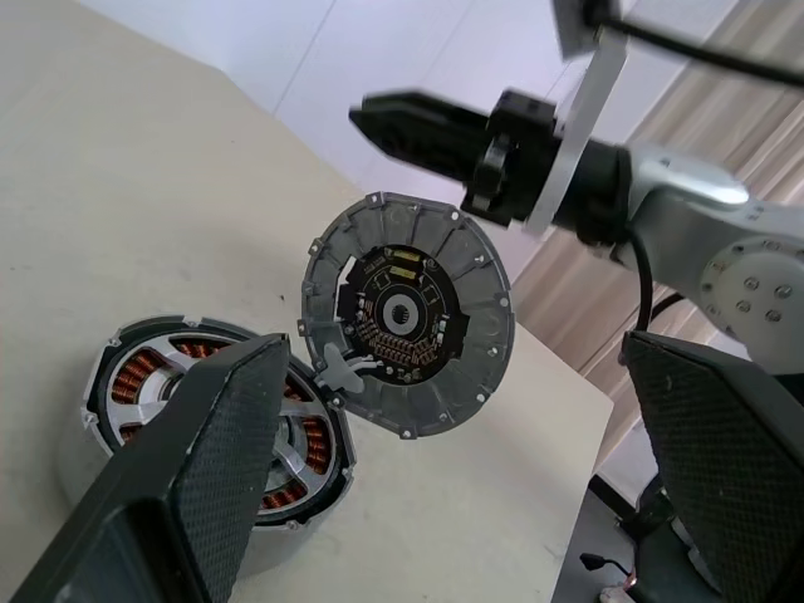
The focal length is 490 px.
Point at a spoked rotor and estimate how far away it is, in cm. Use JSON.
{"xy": [161, 386], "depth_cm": 16.9}
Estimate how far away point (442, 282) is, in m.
0.168
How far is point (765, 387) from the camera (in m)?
0.070
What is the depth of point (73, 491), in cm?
14.2
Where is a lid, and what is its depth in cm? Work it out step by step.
Location: (410, 314)
Opposite edges: (387, 427), (428, 200)
Size in pixels = √((428 − 387)² + (427 − 200)²) = 231 px
Actual size ≈ 8.4 cm
Distance = focal length × actual size / size in pixels = 490 × 8.4 / 231 = 17.8 cm
